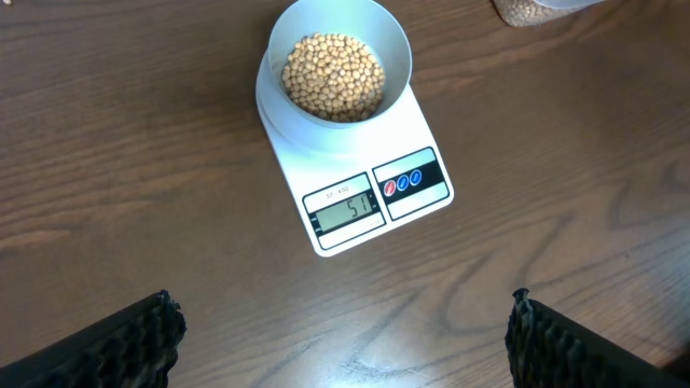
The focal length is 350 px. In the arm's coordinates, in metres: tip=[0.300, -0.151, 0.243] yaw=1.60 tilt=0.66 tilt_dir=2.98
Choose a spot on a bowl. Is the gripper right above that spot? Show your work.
Bowl: pixel (358, 19)
Where the gripper would land: (308, 277)
Error right in the picture ≈ 0.034 m
Error up in the picture ≈ 0.230 m
Picture right, in the arm's axes = (cos(yaw), sin(yaw)) = (cos(1.60), sin(1.60)) = (-0.029, 1.000)
Picture up, in the arm's axes = (-sin(yaw), cos(yaw)) = (-1.000, -0.029)
Move = error right × picture right + error up × picture up = 0.034 × (-0.029, 1.000) + 0.230 × (-1.000, -0.029) = (-0.231, 0.027) m
New position = tip + move = (0.300, -0.151) + (-0.231, 0.027) = (0.069, -0.124) m
Length of the move = √((-0.231)² + 0.027²) = 0.233 m
Lined up (within 0.02 m)? 0.233 ≥ 0.02, so no
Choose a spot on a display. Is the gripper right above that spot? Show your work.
Display: pixel (348, 210)
Where the gripper would land: (308, 277)
Error right in the picture ≈ 0.035 m
Error up in the picture ≈ 0.064 m
Picture right, in the arm's axes = (cos(yaw), sin(yaw)) = (cos(1.60), sin(1.60)) = (-0.029, 1.000)
Picture up, in the arm's axes = (-sin(yaw), cos(yaw)) = (-1.000, -0.029)
Move = error right × picture right + error up × picture up = 0.035 × (-0.029, 1.000) + 0.064 × (-1.000, -0.029) = (-0.065, 0.033) m
New position = tip + move = (0.300, -0.151) + (-0.065, 0.033) = (0.235, -0.118) m
Length of the move = √((-0.065)² + 0.033²) = 0.073 m
Lined up (within 0.02 m)? 0.073 ≥ 0.02, so no
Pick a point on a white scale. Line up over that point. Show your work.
White scale: pixel (364, 172)
Where the gripper would land: (308, 277)
Error right in the picture ≈ 0.049 m
Error up in the picture ≈ 0.100 m
Picture right, in the arm's axes = (cos(yaw), sin(yaw)) = (cos(1.60), sin(1.60)) = (-0.029, 1.000)
Picture up, in the arm's axes = (-sin(yaw), cos(yaw)) = (-1.000, -0.029)
Move = error right × picture right + error up × picture up = 0.049 × (-0.029, 1.000) + 0.100 × (-1.000, -0.029) = (-0.101, 0.046) m
New position = tip + move = (0.300, -0.151) + (-0.101, 0.046) = (0.199, -0.105) m
Length of the move = √((-0.101)² + 0.046²) = 0.111 m
Lined up before moving (within 0.02 m)? 0.111 ≥ 0.02, so no
